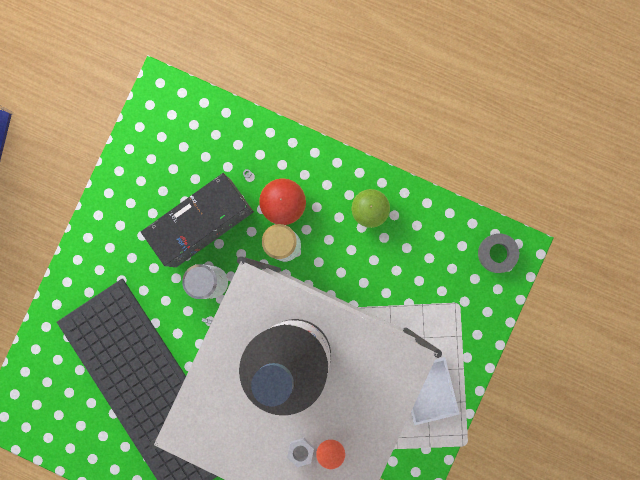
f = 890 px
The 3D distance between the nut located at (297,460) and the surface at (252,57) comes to 1.5 metres.
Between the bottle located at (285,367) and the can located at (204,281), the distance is 0.7 metres.
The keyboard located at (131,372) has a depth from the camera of 1.5 metres.
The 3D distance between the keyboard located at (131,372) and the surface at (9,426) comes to 0.2 metres.
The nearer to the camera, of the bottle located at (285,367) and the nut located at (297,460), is the bottle.
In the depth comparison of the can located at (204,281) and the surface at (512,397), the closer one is the can located at (204,281).
